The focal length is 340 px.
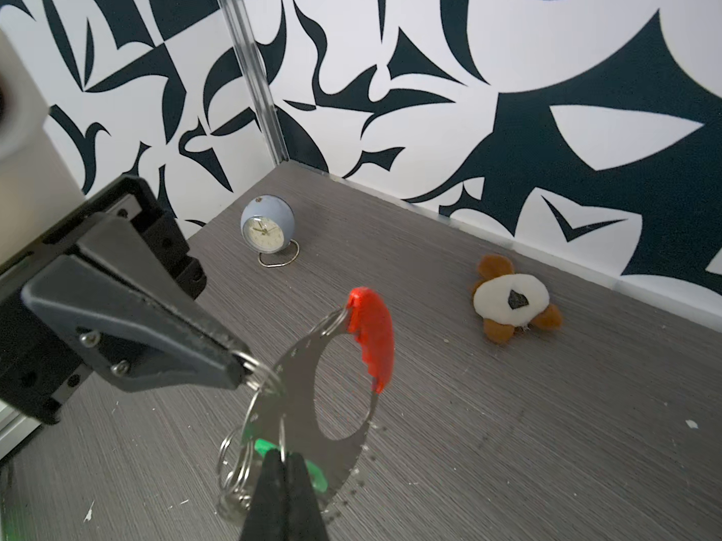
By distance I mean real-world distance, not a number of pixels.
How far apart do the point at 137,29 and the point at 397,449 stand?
0.707 meters

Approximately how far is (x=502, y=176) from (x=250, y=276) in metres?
0.402

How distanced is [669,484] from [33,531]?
666 mm

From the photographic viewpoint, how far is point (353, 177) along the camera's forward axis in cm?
72.0

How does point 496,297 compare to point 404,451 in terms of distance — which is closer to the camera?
point 404,451

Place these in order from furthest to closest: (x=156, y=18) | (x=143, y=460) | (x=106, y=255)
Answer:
(x=156, y=18) → (x=143, y=460) → (x=106, y=255)

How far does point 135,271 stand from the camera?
115 mm

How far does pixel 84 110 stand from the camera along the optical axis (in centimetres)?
49.2

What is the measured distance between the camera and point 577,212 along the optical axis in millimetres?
486

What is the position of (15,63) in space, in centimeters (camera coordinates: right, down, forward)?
(-9.4, -5.4, 7.6)

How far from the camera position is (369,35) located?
50.8 centimetres

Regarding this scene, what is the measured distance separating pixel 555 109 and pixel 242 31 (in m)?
0.553

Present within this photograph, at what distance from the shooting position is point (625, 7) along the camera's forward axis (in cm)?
35.3

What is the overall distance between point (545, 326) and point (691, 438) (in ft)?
0.436

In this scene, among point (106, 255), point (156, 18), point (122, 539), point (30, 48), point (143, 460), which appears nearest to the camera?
point (106, 255)

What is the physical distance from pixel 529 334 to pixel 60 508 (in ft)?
1.991

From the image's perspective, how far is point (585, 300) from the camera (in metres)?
0.466

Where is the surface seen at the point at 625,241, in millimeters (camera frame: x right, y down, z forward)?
(297, -31, 474)

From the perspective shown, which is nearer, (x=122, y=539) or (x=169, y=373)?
(x=169, y=373)

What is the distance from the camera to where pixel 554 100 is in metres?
0.428

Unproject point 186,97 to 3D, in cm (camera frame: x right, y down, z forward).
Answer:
(-34.1, -31.9, 61.7)

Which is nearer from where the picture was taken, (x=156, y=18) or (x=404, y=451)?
(x=404, y=451)

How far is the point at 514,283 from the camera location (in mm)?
445
